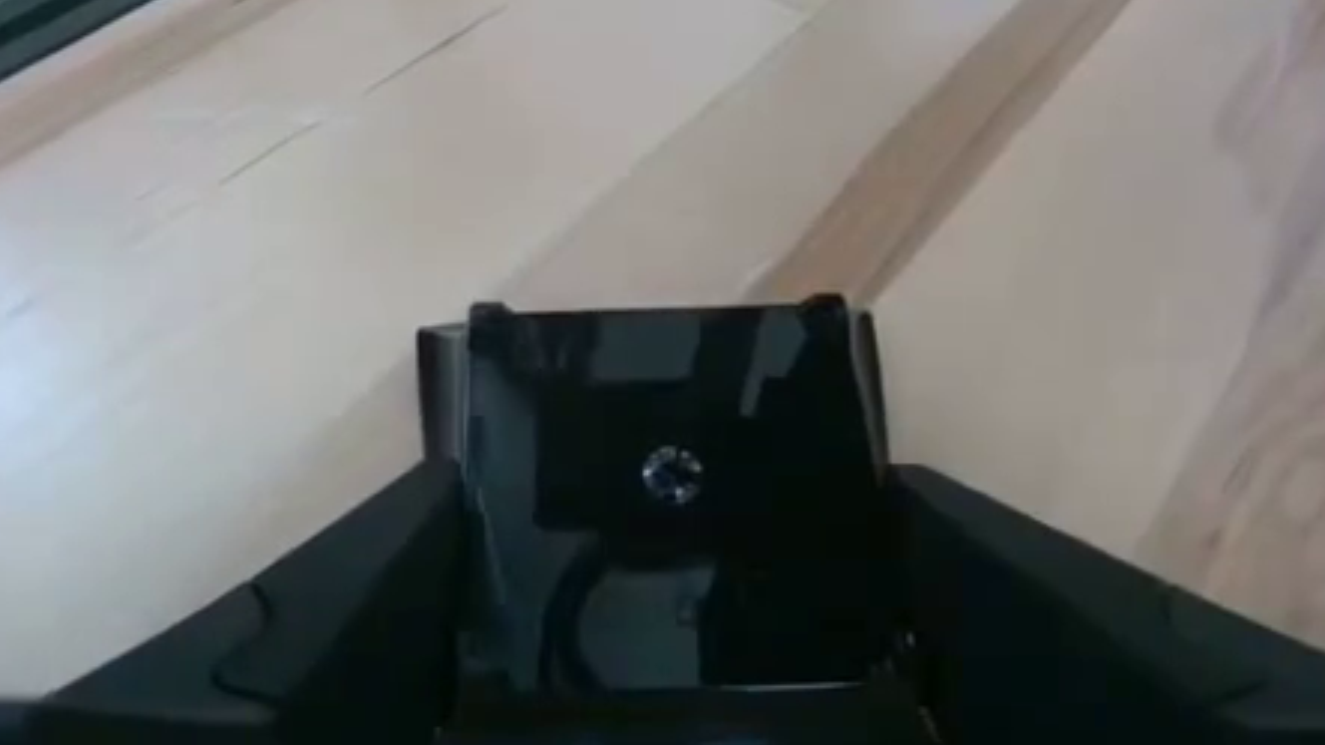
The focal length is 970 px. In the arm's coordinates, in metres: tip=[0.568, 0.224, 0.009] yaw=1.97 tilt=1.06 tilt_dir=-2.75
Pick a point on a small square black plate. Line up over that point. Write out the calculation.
Small square black plate: pixel (665, 498)
Where the gripper would land: (676, 502)
Offset right in the image: about -0.001 m
Offset up in the image: about -0.001 m
Image right, in the arm's axes = (cos(yaw), sin(yaw)) = (cos(1.97), sin(1.97)) = (-0.389, 0.921)
Image up, in the arm's axes = (-sin(yaw), cos(yaw)) = (-0.921, -0.389)
Move = offset right * image right + offset up * image up = -0.001 * (-0.389, 0.921) + (-0.001) * (-0.921, -0.389) = (0.001, -0.001) m
Goal = tip + move = (0.568, 0.224) + (0.001, -0.001) = (0.569, 0.223) m
Length of the move = sqrt(0.001^2 + (-0.001)^2) = 0.001 m
Lined up already (within 0.02 m)? 0.001 < 0.02, so yes
